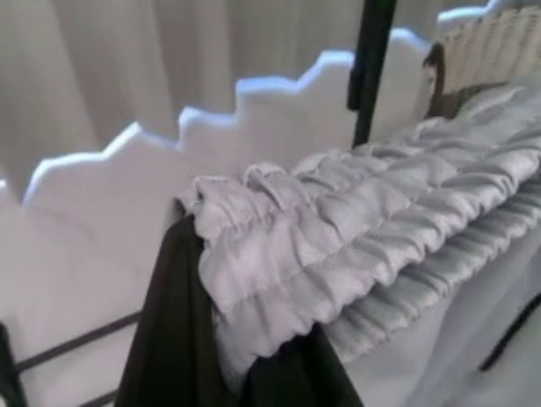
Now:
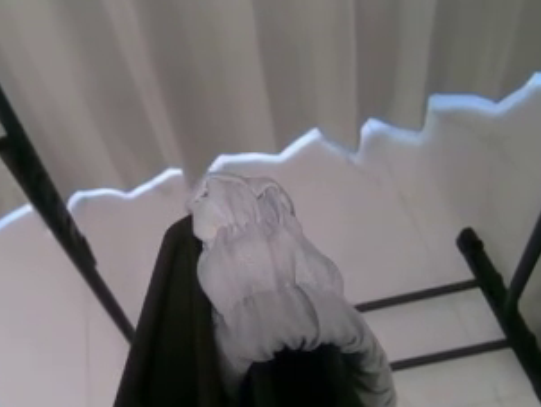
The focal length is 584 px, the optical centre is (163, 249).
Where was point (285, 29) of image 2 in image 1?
[88, 21]
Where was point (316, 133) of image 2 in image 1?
[136, 127]
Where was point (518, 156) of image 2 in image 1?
[321, 126]
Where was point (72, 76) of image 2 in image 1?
out of view
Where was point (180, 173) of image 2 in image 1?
[3, 184]
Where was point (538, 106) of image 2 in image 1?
[329, 81]
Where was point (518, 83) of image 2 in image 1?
[310, 61]
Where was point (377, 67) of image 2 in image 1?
[182, 54]
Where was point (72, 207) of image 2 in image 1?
out of view
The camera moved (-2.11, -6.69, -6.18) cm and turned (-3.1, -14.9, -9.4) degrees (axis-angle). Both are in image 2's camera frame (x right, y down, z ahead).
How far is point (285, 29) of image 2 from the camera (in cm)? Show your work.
Match in image 1: (88, 21)
Lens distortion: small
Corrected for the turn = (88, 21) rotated by (3.1, 14.9, 9.4) degrees = (283, -15)
Disparity in y = -15 - 29 = -44 px
Pixels from centre = -15 - 249 = -264 px
Depth = (focal length * move down - pixels from centre * move ahead) / disparity = (584 * (-6.69) - (-264) * (-6.18)) / (-44) = (-3906.96 - 1631.52) / (-44) = -5538.48 / (-44) = 125.9 cm
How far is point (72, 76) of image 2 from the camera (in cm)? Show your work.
Match in image 1: out of view, so can't triangulate
Depth by eye: about 130.2 cm
